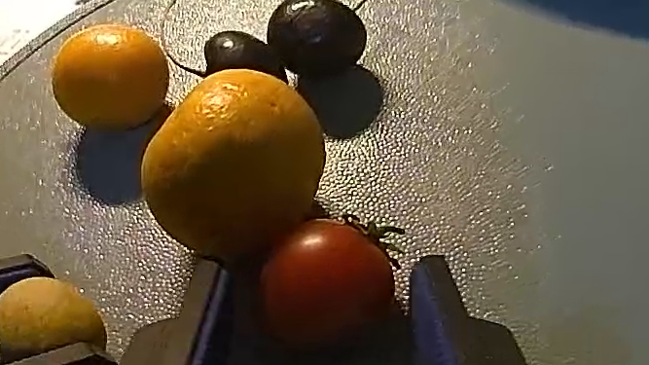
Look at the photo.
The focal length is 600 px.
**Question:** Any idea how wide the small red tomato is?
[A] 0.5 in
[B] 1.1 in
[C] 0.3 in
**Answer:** B

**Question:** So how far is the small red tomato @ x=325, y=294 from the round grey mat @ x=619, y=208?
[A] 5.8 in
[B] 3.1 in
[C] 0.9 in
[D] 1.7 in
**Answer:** B

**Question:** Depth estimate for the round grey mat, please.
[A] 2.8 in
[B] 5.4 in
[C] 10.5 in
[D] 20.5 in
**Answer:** B

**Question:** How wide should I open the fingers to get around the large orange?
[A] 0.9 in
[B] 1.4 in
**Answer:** B

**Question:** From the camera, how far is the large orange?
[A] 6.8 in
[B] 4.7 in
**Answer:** B

